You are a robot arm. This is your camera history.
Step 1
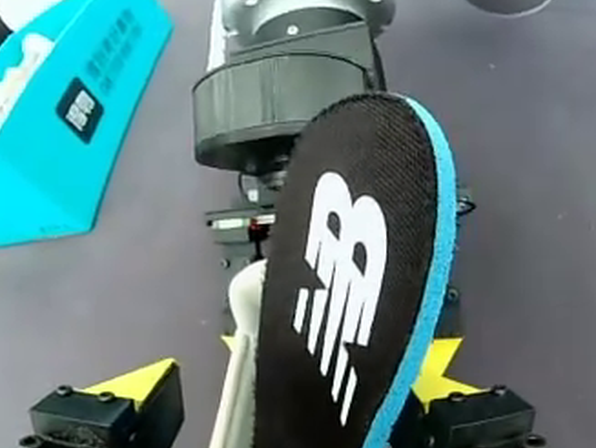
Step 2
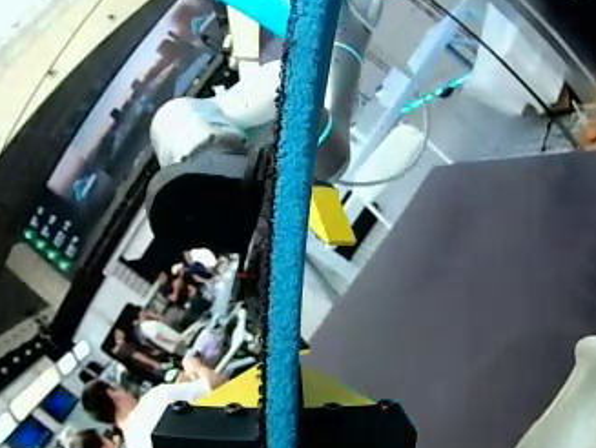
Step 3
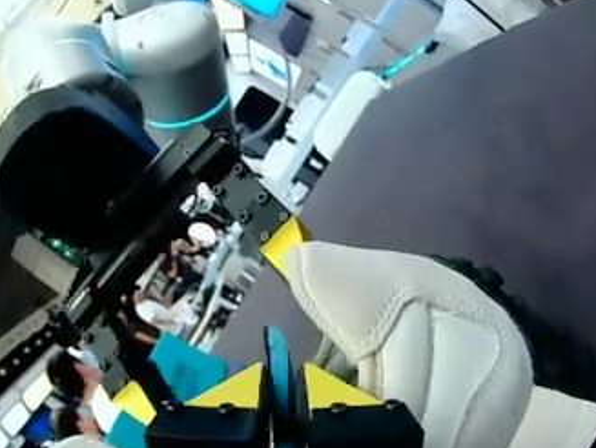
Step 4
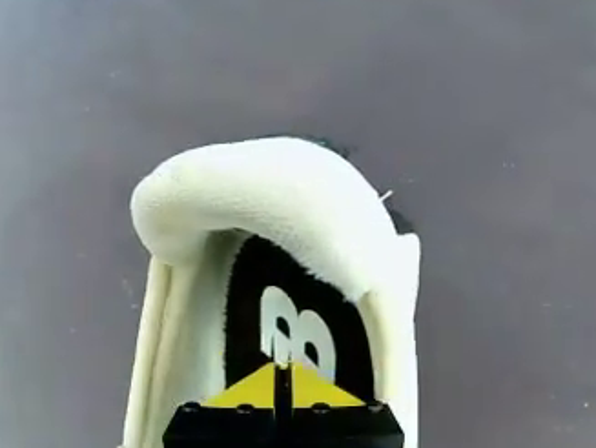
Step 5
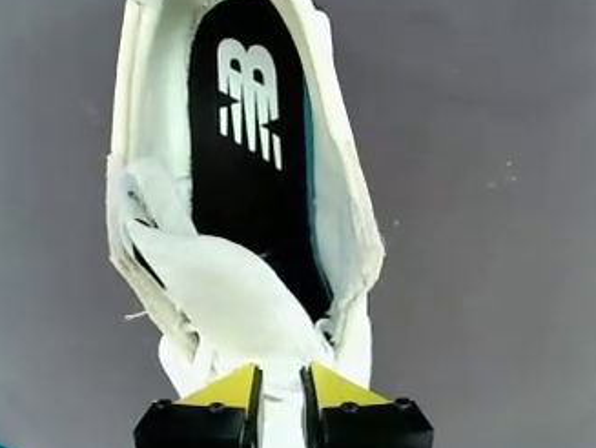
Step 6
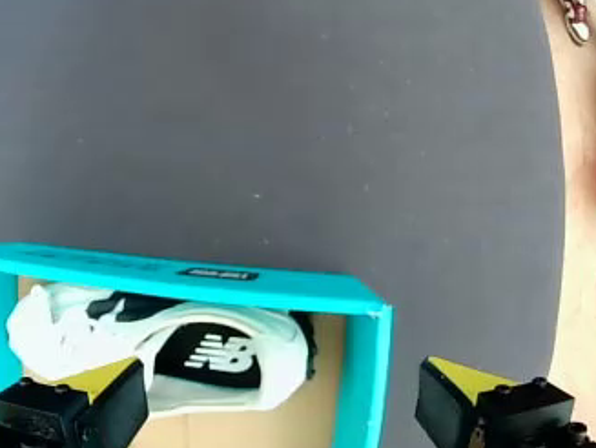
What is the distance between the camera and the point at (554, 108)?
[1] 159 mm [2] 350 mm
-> 2
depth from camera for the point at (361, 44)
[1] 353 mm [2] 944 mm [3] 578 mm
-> 1
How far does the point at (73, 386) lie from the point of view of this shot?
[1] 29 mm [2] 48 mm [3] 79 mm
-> 3
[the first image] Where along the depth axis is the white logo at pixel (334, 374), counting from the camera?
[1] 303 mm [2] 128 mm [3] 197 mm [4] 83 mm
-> 4
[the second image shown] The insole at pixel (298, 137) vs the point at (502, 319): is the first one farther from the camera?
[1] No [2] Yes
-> 1
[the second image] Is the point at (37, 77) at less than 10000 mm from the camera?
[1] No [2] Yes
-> 2
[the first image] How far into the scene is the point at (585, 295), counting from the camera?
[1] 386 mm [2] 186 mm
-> 2
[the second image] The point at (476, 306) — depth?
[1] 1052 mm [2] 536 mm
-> 2
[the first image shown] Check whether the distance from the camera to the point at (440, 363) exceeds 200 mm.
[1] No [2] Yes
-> 1
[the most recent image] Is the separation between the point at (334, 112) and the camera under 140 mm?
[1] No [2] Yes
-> 1
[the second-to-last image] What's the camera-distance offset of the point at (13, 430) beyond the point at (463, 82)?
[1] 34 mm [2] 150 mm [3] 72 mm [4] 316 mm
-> 1
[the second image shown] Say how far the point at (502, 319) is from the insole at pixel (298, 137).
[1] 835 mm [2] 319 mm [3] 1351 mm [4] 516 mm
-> 4
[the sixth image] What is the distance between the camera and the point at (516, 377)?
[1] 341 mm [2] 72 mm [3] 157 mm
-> 1
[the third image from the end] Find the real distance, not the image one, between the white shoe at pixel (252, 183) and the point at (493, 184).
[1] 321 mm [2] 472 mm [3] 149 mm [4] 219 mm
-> 3
